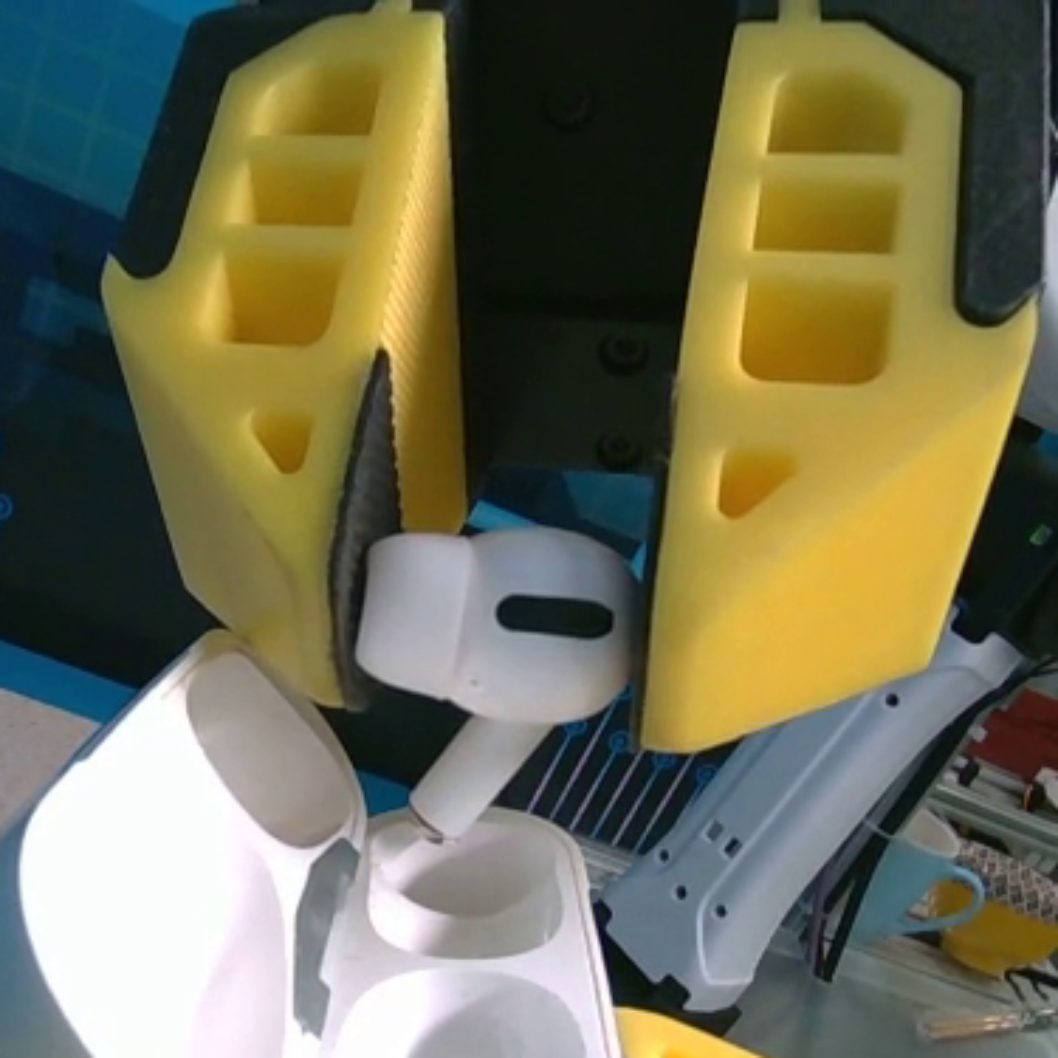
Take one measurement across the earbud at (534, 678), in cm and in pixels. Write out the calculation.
Actual size ≈ 1.8 cm
Edges: (393, 688), (629, 672)
Size in the image = √((629 − 393)² + (688 − 672)²) = 237 px
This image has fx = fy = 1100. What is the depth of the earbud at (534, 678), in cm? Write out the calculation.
Distance = focal length × actual size / size in the image = 1100 × 1.8 / 237 = 8.4 cm
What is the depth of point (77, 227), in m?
0.65
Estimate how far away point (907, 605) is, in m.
0.09
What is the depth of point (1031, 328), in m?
0.08
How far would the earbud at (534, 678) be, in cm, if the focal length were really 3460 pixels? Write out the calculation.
Distance = focal length × actual size / size in the image = 3460 × 1.8 / 237 = 26.3 cm
